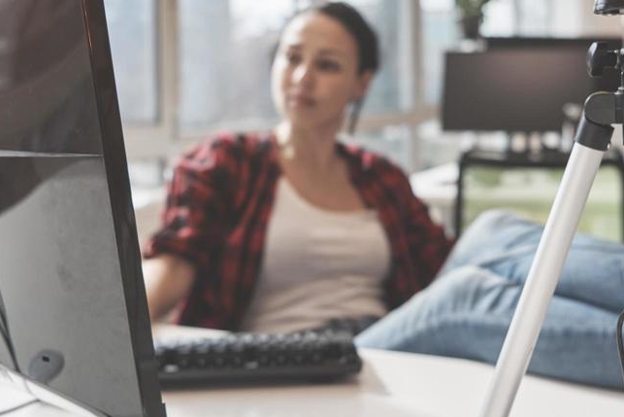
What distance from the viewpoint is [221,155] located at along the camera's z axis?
177cm

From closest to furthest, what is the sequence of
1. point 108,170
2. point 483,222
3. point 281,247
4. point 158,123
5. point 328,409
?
point 108,170 → point 328,409 → point 483,222 → point 281,247 → point 158,123

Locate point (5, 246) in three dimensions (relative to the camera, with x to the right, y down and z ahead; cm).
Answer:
(-25, 3, 75)

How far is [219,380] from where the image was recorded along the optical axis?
1.13 m

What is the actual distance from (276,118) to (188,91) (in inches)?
27.9

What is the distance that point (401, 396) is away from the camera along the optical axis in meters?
1.09

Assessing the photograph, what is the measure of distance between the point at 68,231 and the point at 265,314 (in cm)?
112

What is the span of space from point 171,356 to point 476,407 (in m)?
0.38

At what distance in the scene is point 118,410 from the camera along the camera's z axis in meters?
0.67

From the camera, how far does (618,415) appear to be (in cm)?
99

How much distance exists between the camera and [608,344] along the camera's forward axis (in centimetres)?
105

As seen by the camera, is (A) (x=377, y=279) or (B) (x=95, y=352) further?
(A) (x=377, y=279)

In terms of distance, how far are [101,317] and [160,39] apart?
2899 millimetres

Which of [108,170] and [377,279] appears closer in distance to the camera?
[108,170]

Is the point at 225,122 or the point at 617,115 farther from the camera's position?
the point at 225,122

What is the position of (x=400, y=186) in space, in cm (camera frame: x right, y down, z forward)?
(20, -5, 196)

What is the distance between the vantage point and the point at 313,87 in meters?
1.83

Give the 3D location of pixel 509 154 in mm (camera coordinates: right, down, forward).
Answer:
(652, -178, 2889)

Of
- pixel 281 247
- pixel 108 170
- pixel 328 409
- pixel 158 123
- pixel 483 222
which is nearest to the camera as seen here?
pixel 108 170

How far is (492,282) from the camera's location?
1159 millimetres

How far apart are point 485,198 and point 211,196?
1320 mm

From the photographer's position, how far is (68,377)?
716 mm

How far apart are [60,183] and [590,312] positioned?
2.22ft
